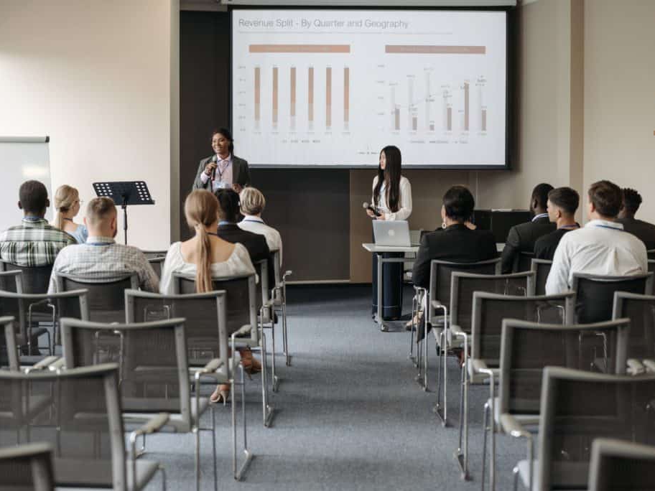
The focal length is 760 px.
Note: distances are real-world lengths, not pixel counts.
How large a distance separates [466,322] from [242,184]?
151 inches

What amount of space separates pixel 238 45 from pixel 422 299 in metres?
4.56

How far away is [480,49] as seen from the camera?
8.57 m

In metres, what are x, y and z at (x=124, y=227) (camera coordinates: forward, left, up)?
(7.46, 1.99, 0.17)

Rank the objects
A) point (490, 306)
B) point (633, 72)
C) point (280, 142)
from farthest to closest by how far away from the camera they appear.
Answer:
point (280, 142)
point (633, 72)
point (490, 306)

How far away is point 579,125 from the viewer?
305 inches

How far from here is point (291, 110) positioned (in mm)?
8534

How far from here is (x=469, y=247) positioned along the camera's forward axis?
4.53 m

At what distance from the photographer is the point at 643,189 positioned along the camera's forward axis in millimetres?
6894

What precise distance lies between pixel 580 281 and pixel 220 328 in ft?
5.47

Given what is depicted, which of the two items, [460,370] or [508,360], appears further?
[460,370]

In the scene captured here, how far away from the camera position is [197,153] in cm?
931

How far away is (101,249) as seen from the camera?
365 cm

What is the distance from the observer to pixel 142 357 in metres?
2.59

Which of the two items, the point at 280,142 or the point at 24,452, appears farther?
the point at 280,142

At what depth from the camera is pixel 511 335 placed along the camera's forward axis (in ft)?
8.09

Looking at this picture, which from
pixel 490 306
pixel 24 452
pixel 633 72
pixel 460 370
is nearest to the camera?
pixel 24 452

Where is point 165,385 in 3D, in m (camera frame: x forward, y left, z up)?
(2.61, 0.56, -0.48)

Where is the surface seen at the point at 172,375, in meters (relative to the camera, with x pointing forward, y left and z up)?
(2.59, 0.53, -0.44)

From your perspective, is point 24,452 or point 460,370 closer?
point 24,452

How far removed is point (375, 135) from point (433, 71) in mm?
975

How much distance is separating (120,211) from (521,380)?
6.19m

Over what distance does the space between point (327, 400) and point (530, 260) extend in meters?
1.56
